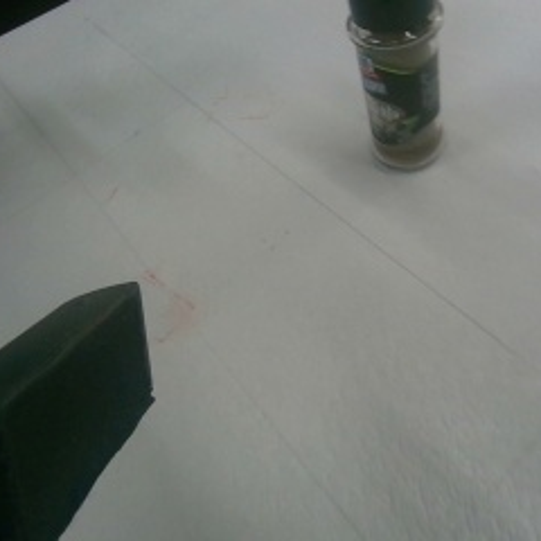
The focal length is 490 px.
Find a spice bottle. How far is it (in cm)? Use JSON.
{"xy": [393, 25], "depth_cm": 20.2}
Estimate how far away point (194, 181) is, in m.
0.296
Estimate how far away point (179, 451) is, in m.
0.205
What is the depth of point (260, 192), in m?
0.281
